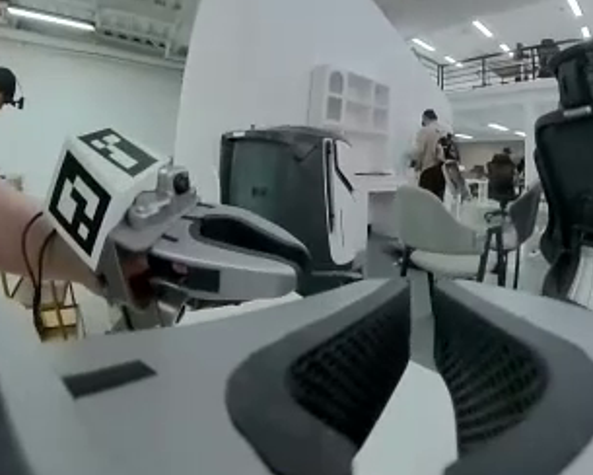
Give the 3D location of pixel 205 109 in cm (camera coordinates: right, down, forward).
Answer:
(-63.2, -77.1, 188.6)

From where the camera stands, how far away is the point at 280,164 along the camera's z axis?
159.4cm

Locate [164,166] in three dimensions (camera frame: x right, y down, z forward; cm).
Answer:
(-11.1, -5.2, 25.2)

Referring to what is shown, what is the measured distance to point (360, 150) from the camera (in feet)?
10.451

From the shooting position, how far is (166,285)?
0.218 meters

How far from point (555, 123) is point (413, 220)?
73.1 cm

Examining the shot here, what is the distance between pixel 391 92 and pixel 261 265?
3828 mm

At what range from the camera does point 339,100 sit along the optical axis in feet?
9.373

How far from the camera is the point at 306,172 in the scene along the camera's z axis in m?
1.598

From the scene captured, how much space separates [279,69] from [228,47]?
1.835 ft

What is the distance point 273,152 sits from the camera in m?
1.593

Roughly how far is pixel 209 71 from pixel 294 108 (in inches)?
36.47

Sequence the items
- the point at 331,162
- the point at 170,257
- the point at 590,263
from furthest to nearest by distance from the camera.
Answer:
the point at 331,162 → the point at 590,263 → the point at 170,257

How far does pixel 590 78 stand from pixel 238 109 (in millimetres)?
2125

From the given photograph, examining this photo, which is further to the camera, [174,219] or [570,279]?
[570,279]

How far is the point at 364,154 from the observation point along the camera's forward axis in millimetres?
3226

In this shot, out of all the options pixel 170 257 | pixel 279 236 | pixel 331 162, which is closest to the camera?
pixel 170 257

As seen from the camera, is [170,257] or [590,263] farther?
[590,263]

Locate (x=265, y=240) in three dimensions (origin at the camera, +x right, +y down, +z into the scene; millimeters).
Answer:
(-25, 3, 262)

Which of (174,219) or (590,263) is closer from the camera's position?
(174,219)

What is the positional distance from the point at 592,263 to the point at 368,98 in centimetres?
310.0

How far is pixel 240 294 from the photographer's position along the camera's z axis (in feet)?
0.686

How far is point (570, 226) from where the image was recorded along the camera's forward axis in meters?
0.616
